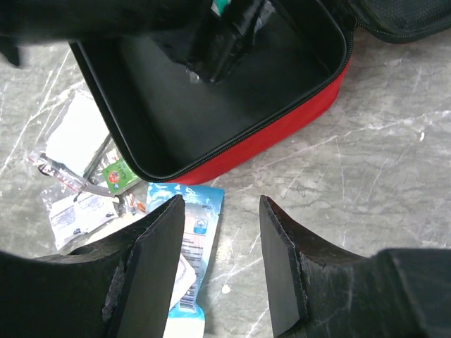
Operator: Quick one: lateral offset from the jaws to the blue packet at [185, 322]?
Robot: Left: 44 millimeters.
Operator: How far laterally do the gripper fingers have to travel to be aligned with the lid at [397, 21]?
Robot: Right: 134 millimeters.
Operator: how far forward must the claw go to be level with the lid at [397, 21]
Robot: About 145 millimeters.
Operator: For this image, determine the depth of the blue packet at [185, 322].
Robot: About 300 millimeters.
